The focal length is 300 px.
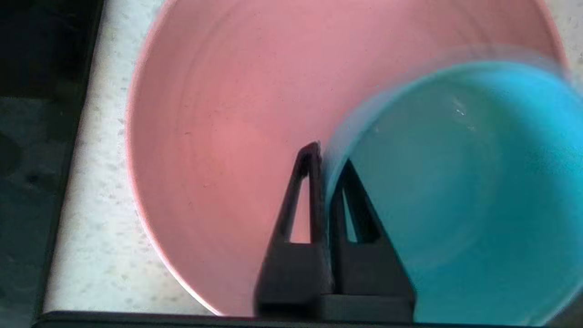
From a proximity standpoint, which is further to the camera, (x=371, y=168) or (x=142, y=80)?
(x=371, y=168)

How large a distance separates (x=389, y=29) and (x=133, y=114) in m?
0.125

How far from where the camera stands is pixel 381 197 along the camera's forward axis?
156 mm

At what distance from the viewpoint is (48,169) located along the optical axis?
0.446 ft

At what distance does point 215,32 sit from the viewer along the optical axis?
0.126 meters

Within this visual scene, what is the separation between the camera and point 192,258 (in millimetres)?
133

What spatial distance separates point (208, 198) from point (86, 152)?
6.3 centimetres

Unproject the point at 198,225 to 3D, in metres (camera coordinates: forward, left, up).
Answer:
(0.137, 0.043, -0.026)

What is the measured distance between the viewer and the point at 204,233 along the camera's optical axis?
138 millimetres

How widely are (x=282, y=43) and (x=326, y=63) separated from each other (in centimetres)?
2.3

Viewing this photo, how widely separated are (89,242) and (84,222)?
0.011 meters

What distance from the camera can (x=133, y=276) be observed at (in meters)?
0.154

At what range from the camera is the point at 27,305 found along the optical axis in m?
0.146

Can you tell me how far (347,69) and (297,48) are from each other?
0.088ft

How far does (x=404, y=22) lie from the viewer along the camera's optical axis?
0.146 metres

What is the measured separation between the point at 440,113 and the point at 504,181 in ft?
0.164

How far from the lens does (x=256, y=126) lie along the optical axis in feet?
0.469

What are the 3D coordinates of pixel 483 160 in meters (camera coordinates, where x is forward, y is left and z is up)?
(0.154, -0.100, 0.004)

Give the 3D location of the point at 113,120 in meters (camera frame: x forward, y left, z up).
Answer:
(0.138, 0.084, 0.023)

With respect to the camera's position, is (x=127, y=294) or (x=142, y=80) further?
(x=127, y=294)
